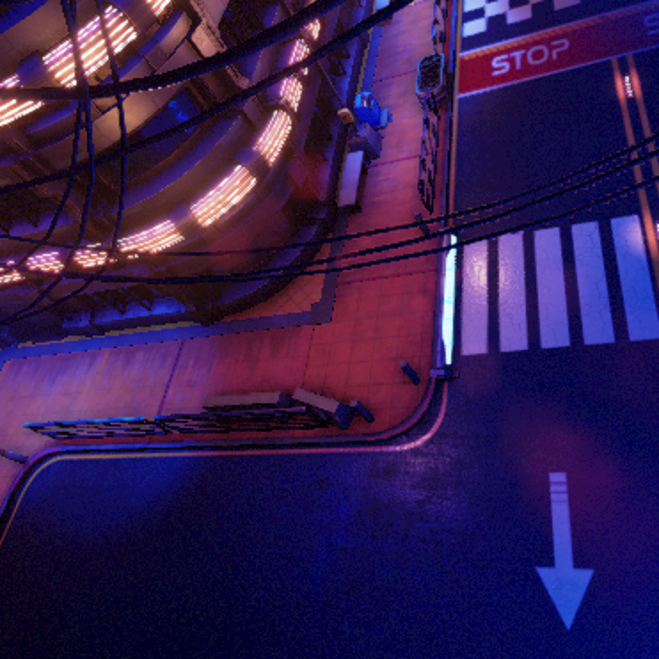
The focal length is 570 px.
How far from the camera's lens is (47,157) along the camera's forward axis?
13782 millimetres

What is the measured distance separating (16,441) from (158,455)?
6268 millimetres

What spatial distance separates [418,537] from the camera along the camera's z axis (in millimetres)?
13303

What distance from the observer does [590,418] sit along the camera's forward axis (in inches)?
498

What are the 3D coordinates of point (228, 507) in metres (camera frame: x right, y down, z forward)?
(-2.58, 4.59, 16.09)

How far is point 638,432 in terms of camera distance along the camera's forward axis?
1203 cm

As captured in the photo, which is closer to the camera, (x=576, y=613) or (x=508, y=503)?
(x=576, y=613)

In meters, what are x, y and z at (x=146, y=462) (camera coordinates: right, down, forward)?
(-5.33, 3.83, 18.19)

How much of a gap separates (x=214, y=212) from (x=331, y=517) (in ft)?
27.3

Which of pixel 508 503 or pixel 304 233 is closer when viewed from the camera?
pixel 508 503

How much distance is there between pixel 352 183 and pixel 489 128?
5106mm

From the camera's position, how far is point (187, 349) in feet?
64.2

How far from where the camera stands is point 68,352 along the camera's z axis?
22.3 m

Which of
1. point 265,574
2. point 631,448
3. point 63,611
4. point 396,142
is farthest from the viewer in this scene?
point 396,142

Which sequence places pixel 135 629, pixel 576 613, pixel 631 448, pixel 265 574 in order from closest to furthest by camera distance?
pixel 576 613 < pixel 631 448 < pixel 265 574 < pixel 135 629

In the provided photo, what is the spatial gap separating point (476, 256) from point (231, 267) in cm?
779

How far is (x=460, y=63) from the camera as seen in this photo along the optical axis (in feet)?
68.6

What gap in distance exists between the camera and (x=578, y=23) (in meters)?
19.0

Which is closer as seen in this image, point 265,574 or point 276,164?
point 265,574

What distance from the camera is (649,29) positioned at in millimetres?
17327

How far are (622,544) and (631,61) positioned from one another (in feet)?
48.9

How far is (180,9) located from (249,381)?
10209 millimetres

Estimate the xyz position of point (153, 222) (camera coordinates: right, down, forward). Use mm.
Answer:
(-4613, -2934, 15531)
